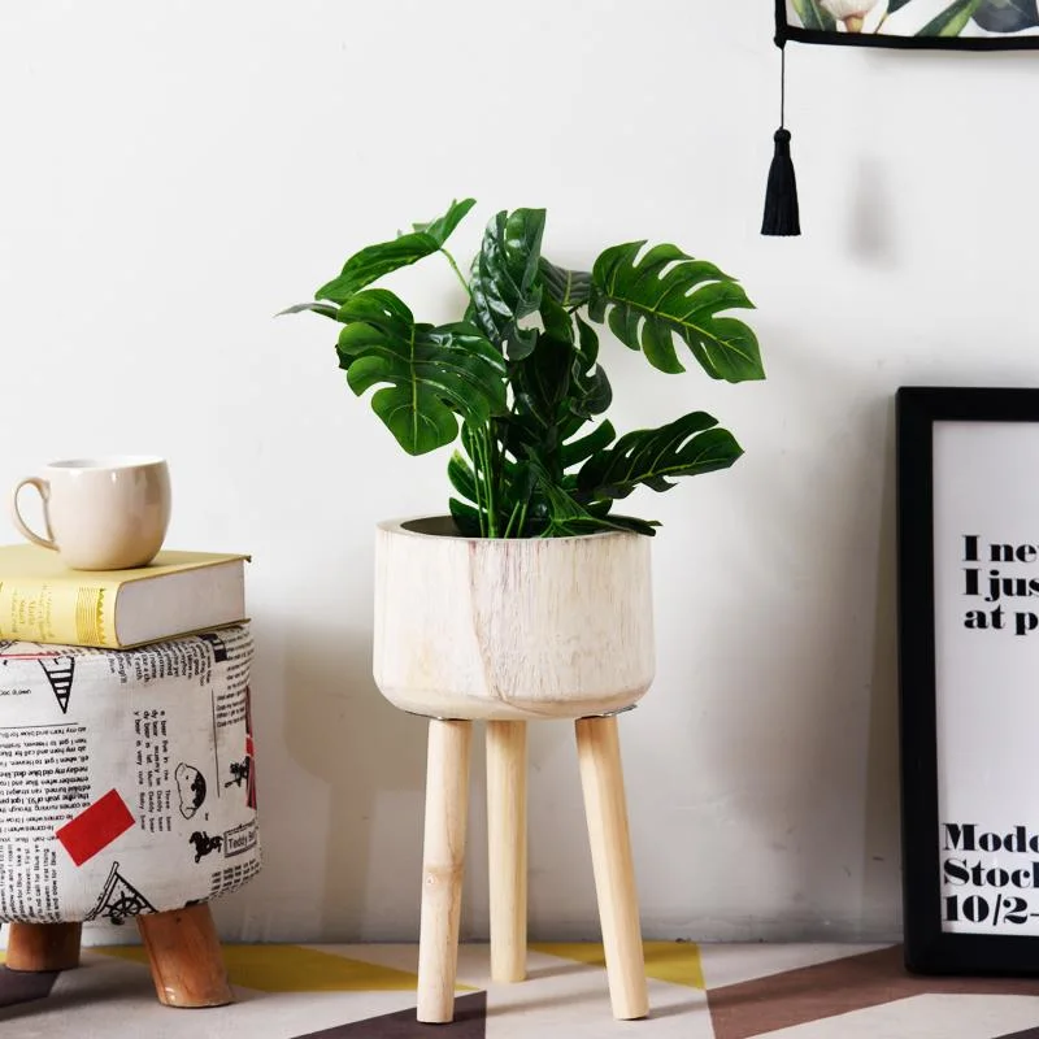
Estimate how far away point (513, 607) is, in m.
2.362
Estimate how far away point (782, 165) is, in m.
2.504
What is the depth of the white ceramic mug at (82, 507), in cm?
241.0
